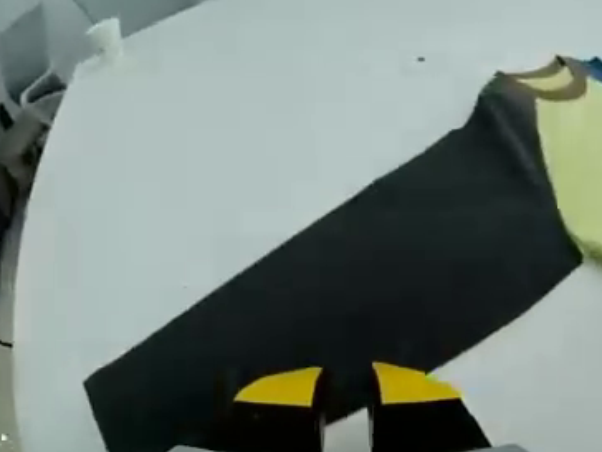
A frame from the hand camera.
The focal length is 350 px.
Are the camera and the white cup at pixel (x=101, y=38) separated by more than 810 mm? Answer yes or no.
no
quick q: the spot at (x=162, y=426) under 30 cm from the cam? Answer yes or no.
yes
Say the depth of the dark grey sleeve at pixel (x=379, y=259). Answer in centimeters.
Roughly 20.8 cm.
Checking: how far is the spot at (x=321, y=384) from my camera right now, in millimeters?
It's 101 mm away.
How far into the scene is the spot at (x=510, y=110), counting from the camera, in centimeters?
25.7 cm.
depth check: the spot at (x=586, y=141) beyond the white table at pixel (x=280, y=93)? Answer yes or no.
no
